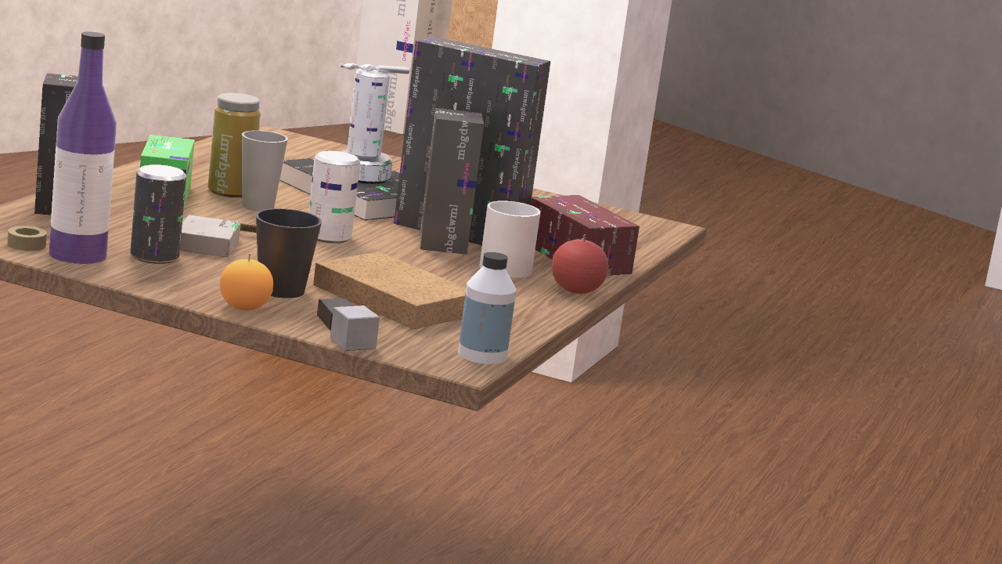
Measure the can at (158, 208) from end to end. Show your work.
Physical span ≈ 13.2 cm
Opposite edges: (153, 263), (162, 165)
Apparent span = √((162 − 153)² + (263 − 165)²) = 98 px
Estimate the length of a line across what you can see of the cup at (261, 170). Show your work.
Physical span ≈ 5.8 cm
Opposite edges: (242, 170), (281, 170)
Apparent span = 281 − 242 = 39 px
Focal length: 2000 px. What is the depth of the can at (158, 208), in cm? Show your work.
Depth = focal length × physical span ÷ apparent span = 2000 × 13.2 ÷ 98 = 269.4 cm
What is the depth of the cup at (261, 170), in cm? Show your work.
Depth = focal length × physical span ÷ apparent span = 2000 × 5.8 ÷ 39 = 297.4 cm
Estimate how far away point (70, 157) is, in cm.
260.9
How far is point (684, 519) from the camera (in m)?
3.617
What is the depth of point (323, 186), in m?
2.862
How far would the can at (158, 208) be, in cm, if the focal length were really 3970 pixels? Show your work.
Depth = focal length × physical span ÷ apparent span = 3970 × 13.2 ÷ 98 = 534.7 cm
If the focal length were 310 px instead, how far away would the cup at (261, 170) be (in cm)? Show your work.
Depth = focal length × physical span ÷ apparent span = 310 × 5.8 ÷ 39 = 46.1 cm
